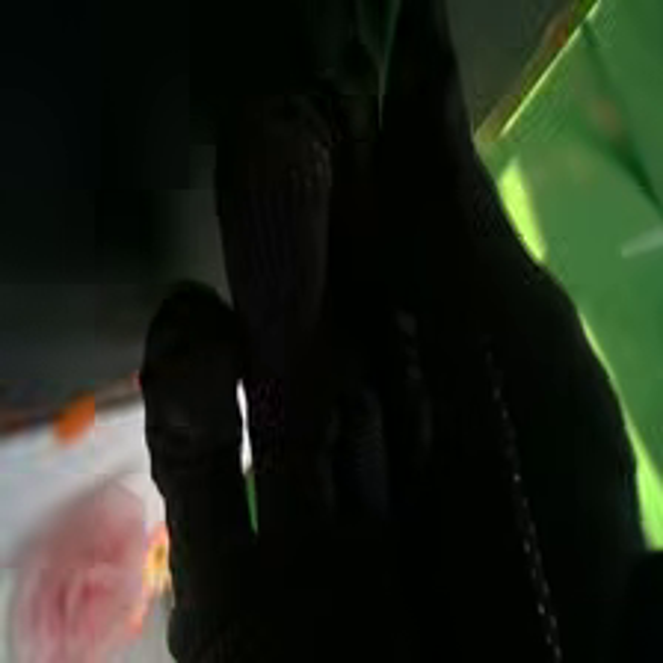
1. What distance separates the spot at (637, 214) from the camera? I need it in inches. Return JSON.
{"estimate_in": 46.4}
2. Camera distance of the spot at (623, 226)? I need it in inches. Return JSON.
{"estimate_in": 46.6}
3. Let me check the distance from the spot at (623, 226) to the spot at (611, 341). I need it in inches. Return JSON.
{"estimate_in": 9.4}
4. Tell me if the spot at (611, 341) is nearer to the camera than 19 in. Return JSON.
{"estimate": false}
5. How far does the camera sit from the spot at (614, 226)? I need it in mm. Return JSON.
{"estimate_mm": 1186}
